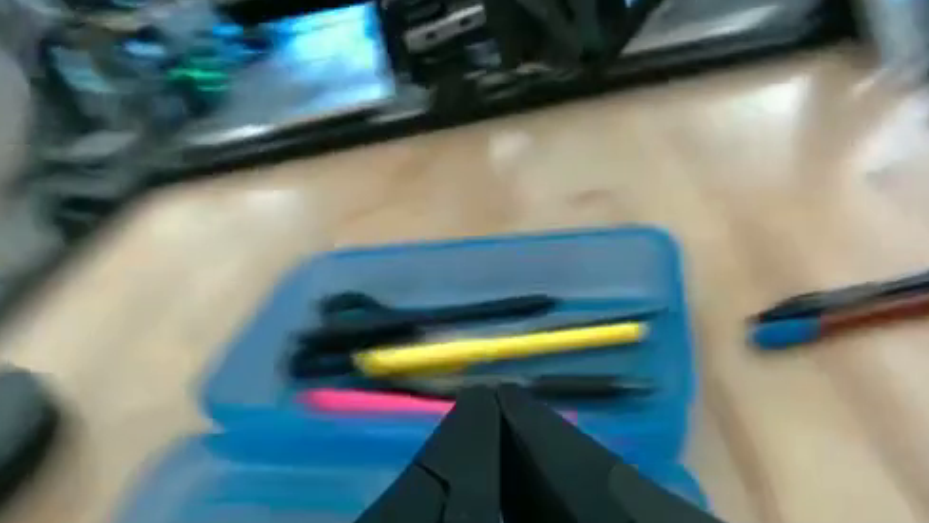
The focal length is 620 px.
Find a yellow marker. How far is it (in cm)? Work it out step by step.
Position in the image: (398, 362)
Edge pixels: (358, 366), (647, 333)
Apparent size = √((647 - 358)² + (366 - 333)²) = 291 px
Actual size ≈ 14.6 cm
Depth = focal length · actual size / apparent size = 620 · 14.6 / 291 = 31.1 cm
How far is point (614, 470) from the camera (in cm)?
7.2
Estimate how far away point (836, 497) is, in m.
0.223
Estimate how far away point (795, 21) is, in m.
0.606
